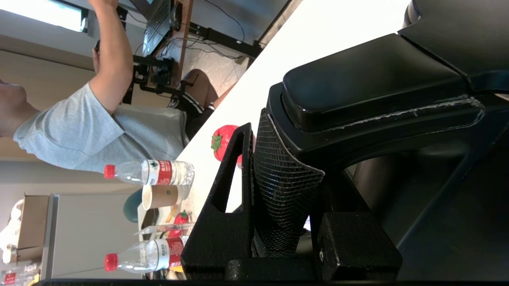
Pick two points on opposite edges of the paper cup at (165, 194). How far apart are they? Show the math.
Physical size ≈ 10.4 cm
Opposite edges: (142, 198), (178, 192)
Size in the image = √((178 − 142)² + (198 − 192)²) = 36 px
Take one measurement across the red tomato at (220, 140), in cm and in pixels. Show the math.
Physical size ≈ 6.1 cm
Opposite edges: (214, 154), (228, 125)
Size in the image = √((228 − 214)² + (154 − 125)²) = 32 px
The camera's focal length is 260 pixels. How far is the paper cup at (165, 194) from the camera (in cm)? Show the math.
Distance from the camera = focal length × physical size / size in the image = 260 × 10.4 / 36 = 75.1 cm
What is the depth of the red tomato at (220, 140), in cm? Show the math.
Distance from the camera = focal length × physical size / size in the image = 260 × 6.1 / 32 = 49.6 cm
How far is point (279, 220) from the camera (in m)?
0.103
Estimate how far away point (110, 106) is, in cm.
82.7
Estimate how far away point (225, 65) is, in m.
2.080
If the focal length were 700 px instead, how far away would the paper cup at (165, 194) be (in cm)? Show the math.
Distance from the camera = focal length × physical size / size in the image = 700 × 10.4 / 36 = 202.2 cm
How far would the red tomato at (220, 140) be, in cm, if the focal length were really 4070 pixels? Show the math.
Distance from the camera = focal length × physical size / size in the image = 4070 × 6.1 / 32 = 775.8 cm
